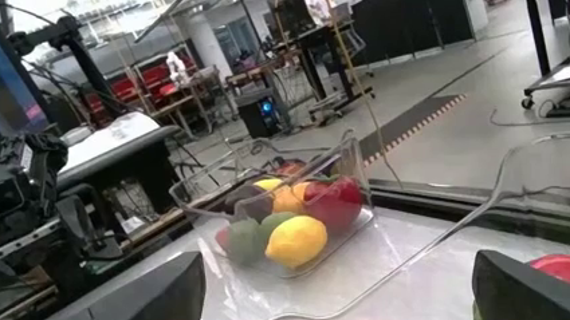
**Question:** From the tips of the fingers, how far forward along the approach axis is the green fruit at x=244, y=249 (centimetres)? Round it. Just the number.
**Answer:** 39

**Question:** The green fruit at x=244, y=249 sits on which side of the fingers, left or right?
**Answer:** left

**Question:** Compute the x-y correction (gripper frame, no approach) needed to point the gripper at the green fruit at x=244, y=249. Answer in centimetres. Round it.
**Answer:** left: 8 / down: 19

